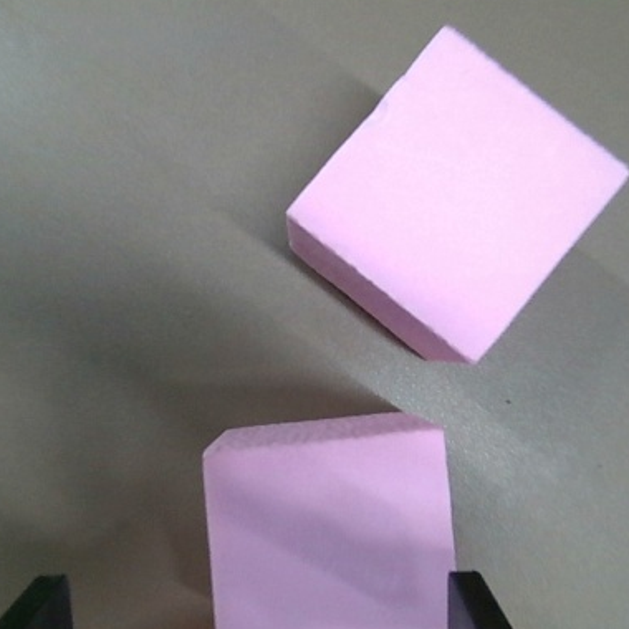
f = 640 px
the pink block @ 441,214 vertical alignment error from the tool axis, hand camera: Up: 0.09m.
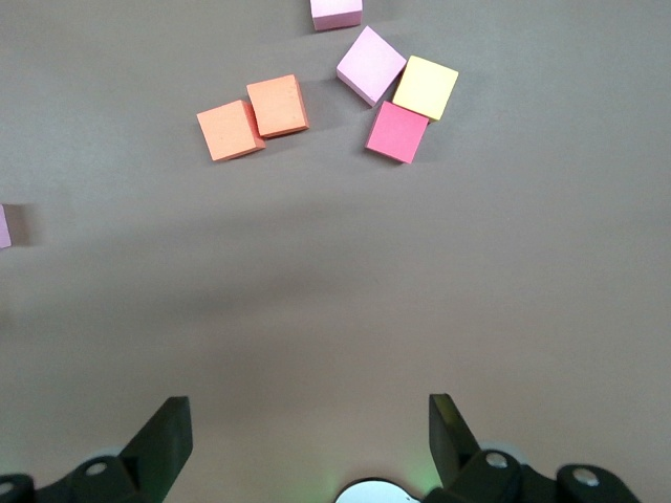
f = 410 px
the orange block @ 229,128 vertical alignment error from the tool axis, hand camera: Up: 0.18m.
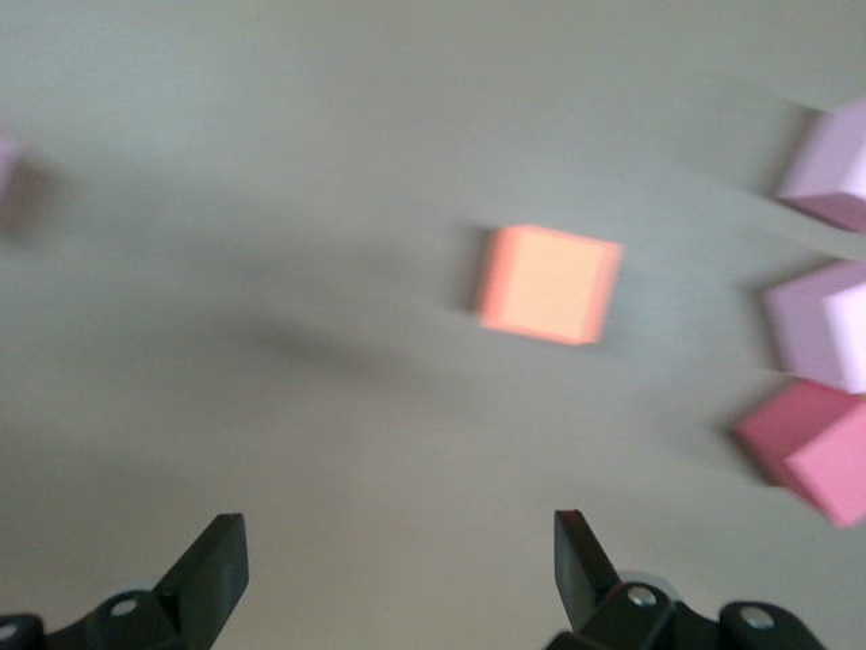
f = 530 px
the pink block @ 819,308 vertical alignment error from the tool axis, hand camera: Up: 0.05m.
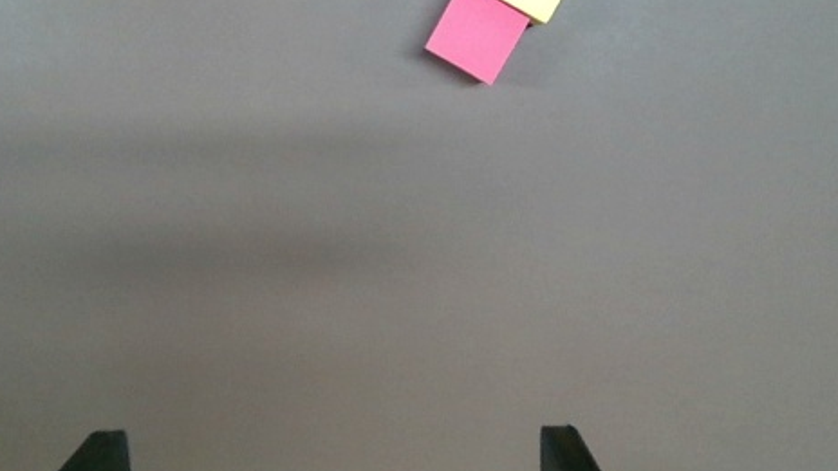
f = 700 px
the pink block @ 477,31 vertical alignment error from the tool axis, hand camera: Up: 0.13m.
